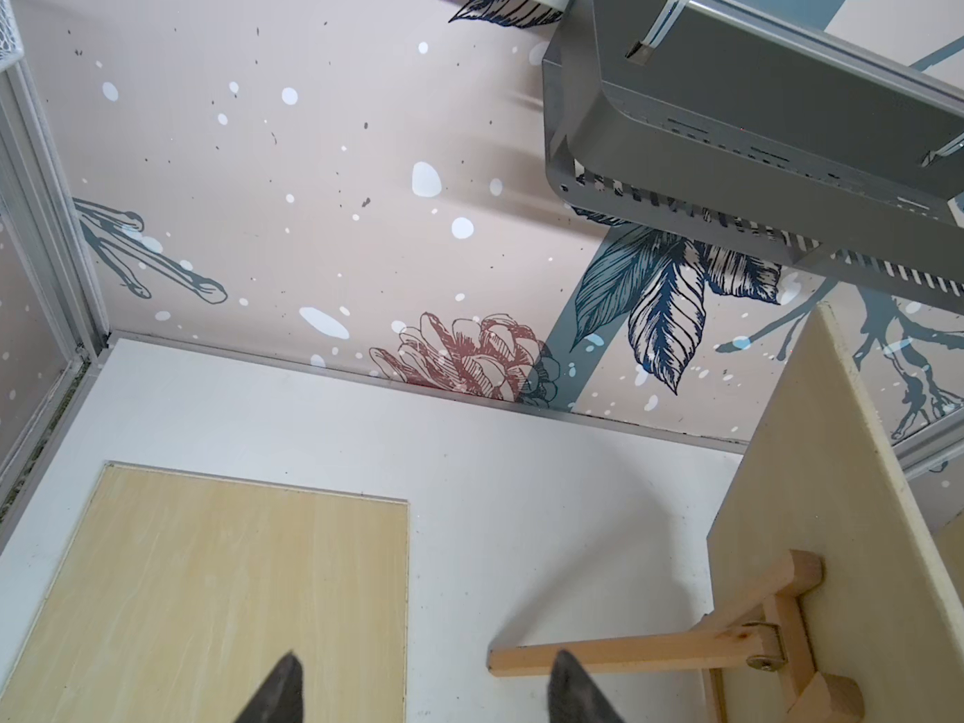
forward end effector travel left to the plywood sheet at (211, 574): 24.6 cm
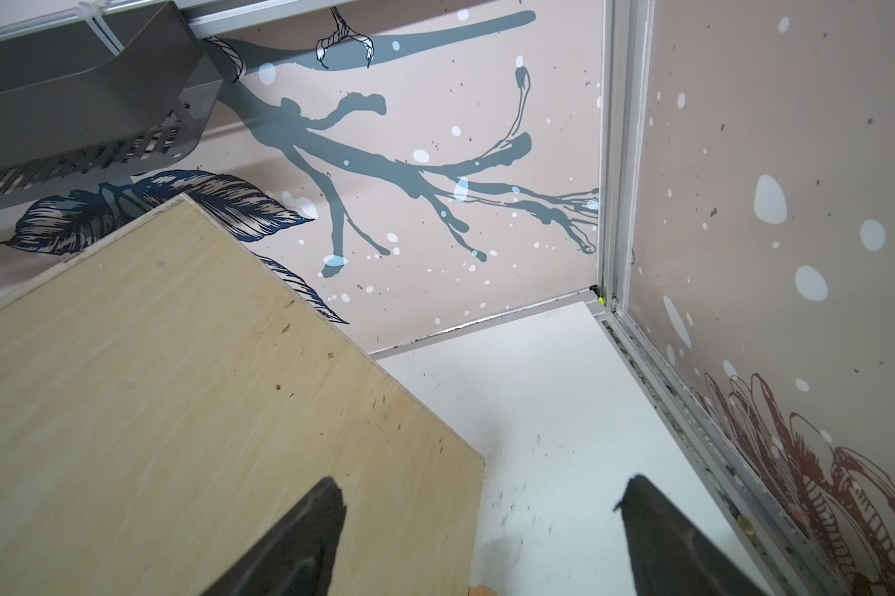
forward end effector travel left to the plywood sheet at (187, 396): 5.9 cm
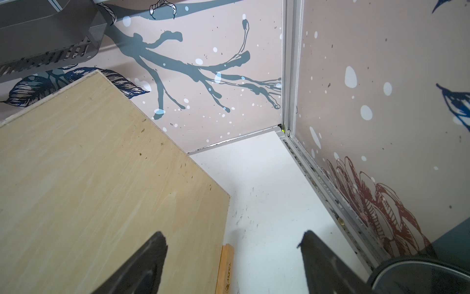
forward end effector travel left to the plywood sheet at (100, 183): 7.5 cm
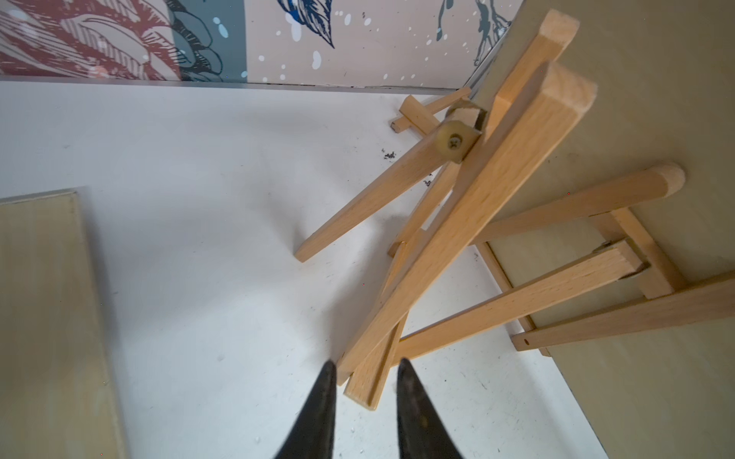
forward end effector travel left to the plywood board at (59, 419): 3.3 cm
